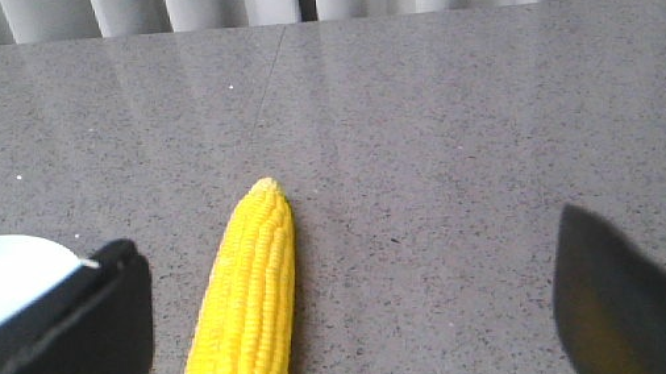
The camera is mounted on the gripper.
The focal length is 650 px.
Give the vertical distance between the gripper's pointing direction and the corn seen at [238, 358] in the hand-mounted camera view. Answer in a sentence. It's 15.8 cm down.
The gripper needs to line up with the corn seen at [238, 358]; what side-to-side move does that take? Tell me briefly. 5.6 cm left, more or less.
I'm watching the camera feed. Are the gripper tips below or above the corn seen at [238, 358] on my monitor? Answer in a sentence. In the photo, the gripper tips are above the corn seen at [238, 358].
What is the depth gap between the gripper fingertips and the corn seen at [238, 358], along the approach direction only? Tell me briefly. Roughly 15.7 cm.
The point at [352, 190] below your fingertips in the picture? No.
